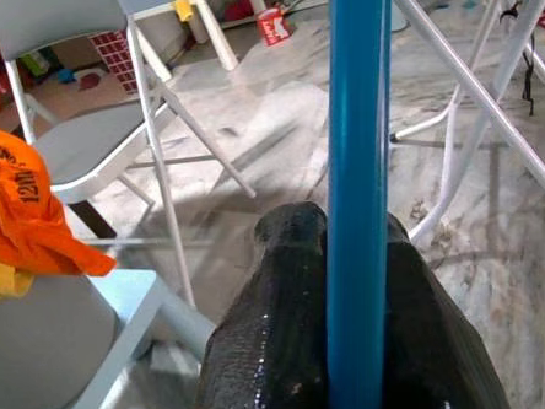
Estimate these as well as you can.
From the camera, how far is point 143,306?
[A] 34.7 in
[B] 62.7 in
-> A
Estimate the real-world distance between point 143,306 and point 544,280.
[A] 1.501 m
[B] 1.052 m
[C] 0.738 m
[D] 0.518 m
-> C
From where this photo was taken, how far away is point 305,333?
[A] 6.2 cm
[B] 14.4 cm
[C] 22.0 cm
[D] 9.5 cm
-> A
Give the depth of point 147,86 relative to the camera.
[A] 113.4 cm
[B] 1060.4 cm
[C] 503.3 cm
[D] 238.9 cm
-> A
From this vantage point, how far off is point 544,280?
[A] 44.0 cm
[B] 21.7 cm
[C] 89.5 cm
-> C
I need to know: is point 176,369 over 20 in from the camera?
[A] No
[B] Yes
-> B
